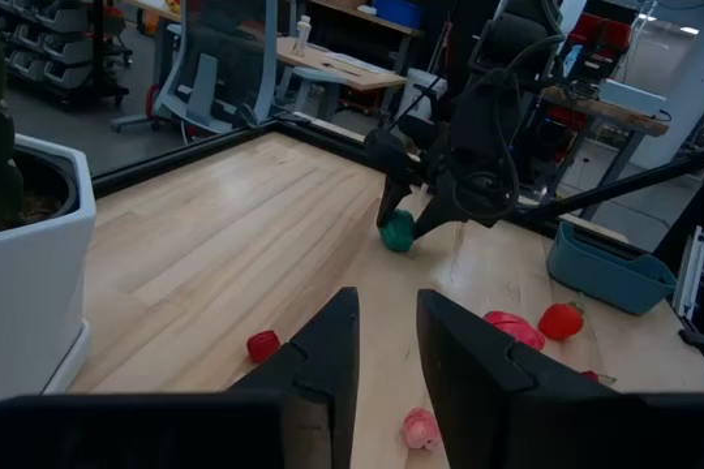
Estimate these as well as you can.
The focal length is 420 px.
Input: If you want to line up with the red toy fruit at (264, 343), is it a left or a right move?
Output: Left.
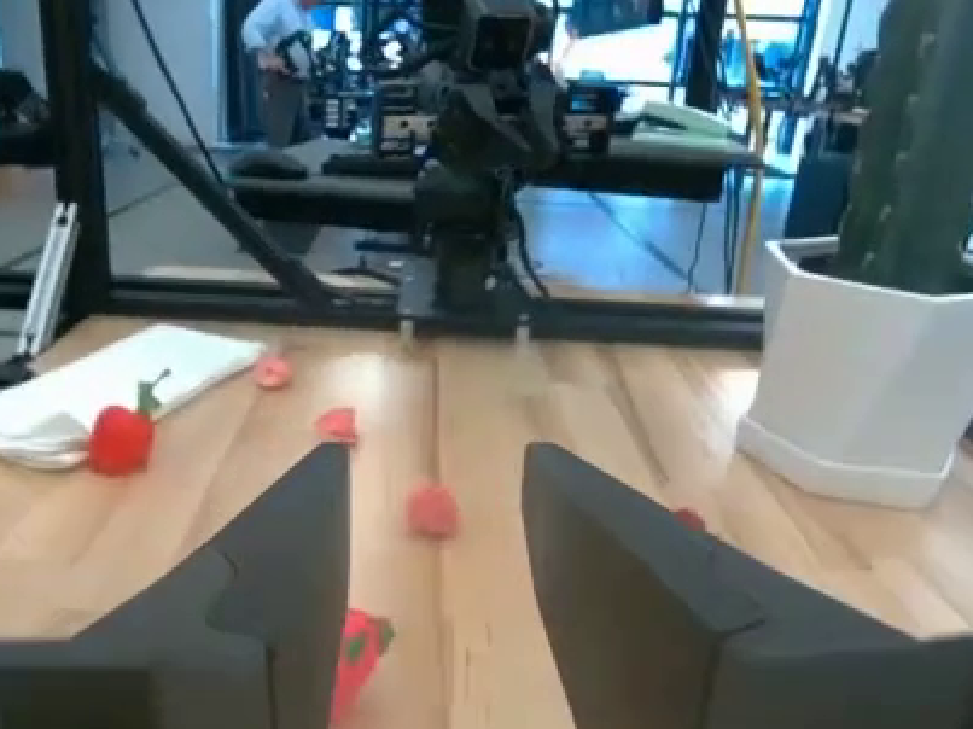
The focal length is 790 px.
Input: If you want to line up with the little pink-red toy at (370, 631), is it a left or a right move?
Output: Left.
